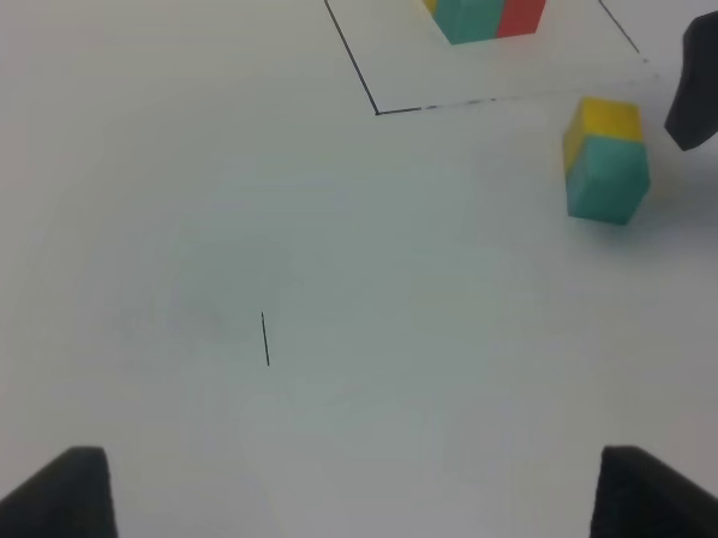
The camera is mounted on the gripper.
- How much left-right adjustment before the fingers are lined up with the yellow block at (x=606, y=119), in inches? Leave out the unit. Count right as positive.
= 7.0
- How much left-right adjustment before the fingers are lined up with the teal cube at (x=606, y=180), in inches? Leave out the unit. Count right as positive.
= 6.6
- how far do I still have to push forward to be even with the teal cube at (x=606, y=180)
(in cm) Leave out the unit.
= 35.2
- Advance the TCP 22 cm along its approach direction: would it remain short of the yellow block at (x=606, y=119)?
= yes
